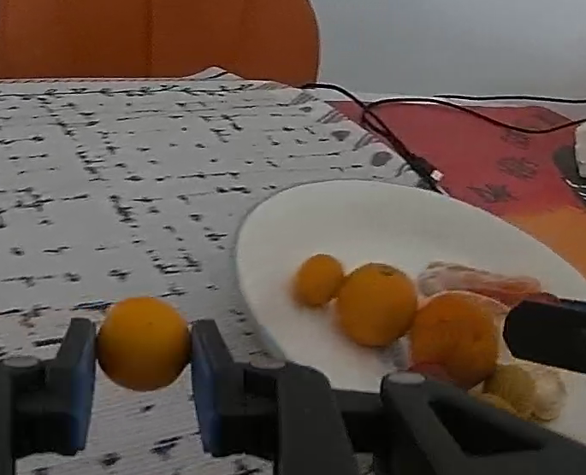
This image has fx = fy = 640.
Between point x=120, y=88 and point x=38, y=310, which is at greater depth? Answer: point x=120, y=88
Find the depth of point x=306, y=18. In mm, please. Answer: 862 mm
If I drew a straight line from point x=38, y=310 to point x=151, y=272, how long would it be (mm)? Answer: 63 mm
